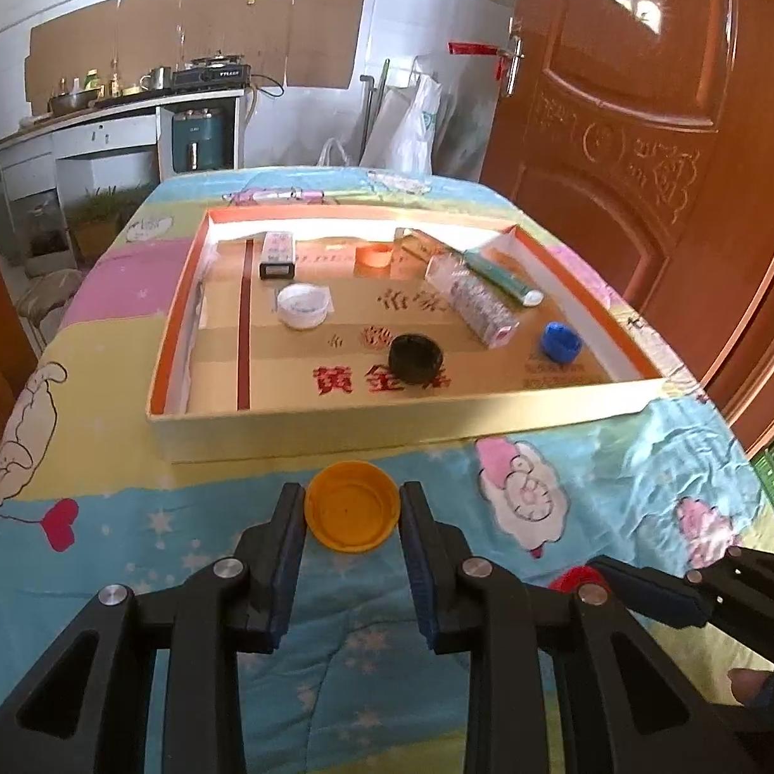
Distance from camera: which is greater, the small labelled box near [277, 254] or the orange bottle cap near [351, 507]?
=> The small labelled box
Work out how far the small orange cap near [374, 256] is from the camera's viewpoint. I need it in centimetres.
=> Around 28.7 cm
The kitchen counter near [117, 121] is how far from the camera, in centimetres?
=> Around 102.4 cm
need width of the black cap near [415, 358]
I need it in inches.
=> Around 1.2 in
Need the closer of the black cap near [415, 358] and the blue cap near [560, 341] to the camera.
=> The black cap
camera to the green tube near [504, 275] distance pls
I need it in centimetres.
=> Around 28.9 cm
